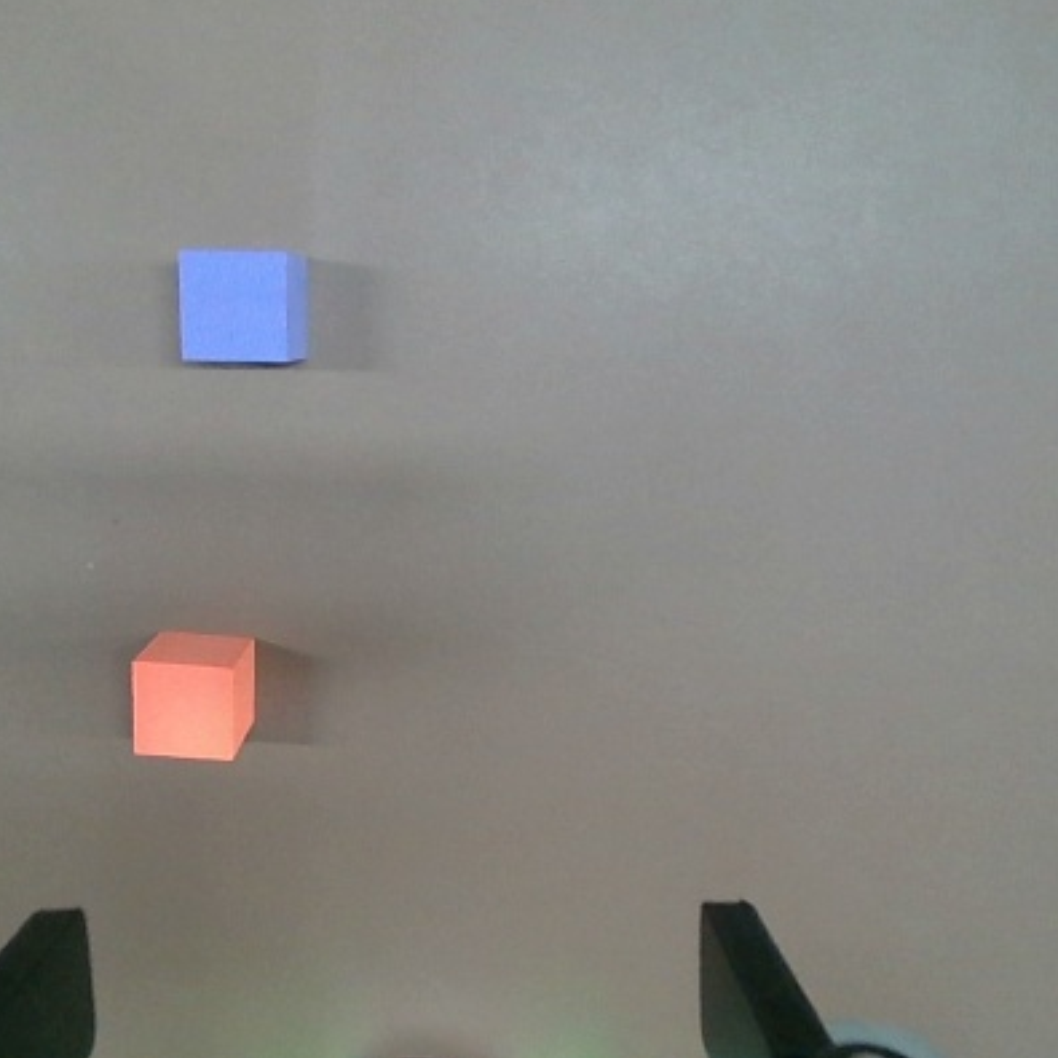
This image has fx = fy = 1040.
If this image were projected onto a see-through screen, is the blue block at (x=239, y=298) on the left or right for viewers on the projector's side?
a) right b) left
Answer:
b) left
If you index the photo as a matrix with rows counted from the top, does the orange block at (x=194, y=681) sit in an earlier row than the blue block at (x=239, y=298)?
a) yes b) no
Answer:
b) no
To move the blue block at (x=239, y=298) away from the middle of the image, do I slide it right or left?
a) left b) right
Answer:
a) left
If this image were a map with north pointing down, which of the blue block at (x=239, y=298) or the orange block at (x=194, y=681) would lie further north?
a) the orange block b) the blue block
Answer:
a) the orange block
